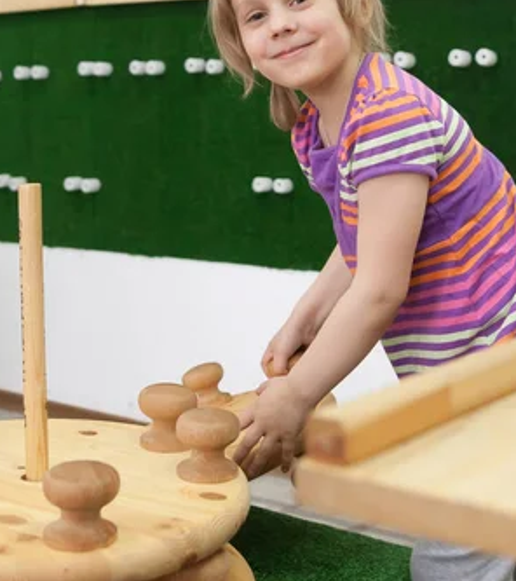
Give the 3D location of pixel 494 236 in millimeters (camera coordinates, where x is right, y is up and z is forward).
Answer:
(257, 59, 1198)

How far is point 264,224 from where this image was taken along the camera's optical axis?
2.62m

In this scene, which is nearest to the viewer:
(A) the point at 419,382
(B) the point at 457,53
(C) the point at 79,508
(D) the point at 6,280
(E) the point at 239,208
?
(A) the point at 419,382

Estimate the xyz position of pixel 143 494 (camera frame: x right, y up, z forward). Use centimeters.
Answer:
(-9, -17, 92)

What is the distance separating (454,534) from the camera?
410 millimetres

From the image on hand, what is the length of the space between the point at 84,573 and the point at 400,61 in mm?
1740

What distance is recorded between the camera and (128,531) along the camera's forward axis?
0.84 meters

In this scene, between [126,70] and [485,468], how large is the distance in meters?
2.51

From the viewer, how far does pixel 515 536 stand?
1.29ft

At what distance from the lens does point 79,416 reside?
2973 mm

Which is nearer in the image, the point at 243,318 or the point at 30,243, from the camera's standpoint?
the point at 30,243

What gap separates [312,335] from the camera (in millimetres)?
1399

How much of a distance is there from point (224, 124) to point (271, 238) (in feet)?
1.00

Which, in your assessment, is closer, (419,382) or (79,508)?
(419,382)

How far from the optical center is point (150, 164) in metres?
2.81

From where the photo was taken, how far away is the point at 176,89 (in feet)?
8.98

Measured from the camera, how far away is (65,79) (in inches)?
116

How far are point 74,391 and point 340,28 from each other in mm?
2015

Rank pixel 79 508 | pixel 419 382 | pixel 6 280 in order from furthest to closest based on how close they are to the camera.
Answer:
pixel 6 280 > pixel 79 508 > pixel 419 382

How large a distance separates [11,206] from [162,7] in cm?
74

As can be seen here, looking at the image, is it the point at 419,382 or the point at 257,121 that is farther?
the point at 257,121

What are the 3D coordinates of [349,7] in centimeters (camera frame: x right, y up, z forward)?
(10, 32, 122)

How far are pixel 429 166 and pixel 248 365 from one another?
1.68 metres
